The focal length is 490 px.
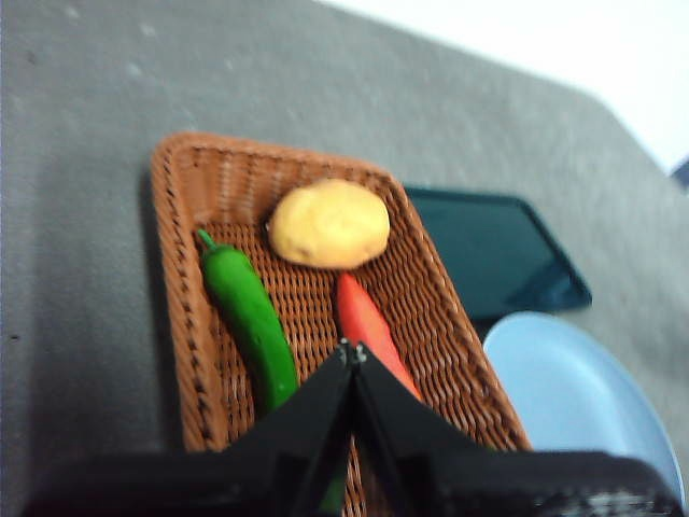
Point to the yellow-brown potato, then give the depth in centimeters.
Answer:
[328, 223], 32.9 centimeters

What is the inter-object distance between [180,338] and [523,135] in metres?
0.66

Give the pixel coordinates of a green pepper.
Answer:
(249,313)

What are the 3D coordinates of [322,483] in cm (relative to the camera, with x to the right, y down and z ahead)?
(-0.5, 3.8, 8.4)

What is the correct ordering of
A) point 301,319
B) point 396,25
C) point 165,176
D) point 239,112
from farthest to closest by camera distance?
point 396,25
point 239,112
point 301,319
point 165,176

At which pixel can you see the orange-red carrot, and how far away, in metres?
(368, 326), 0.326 metres

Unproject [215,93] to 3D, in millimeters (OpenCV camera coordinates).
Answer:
(-130, -158, 468)

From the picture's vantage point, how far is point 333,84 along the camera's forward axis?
0.58 metres

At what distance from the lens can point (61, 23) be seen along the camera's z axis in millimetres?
428

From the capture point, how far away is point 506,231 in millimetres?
549

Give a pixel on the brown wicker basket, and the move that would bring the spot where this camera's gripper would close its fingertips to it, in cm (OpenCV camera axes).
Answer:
(178,280), offset (-9.0, -1.6, 12.1)

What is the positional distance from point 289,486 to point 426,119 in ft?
2.04

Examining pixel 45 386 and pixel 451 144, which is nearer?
pixel 45 386

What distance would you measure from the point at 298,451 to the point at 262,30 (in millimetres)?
593

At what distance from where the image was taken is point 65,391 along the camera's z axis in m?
0.26

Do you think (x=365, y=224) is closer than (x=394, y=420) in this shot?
No

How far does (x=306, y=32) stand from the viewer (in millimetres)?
627

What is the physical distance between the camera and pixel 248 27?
570 mm

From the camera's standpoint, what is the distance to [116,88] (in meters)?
0.41

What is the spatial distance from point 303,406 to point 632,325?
0.57m

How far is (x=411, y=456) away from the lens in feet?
0.23
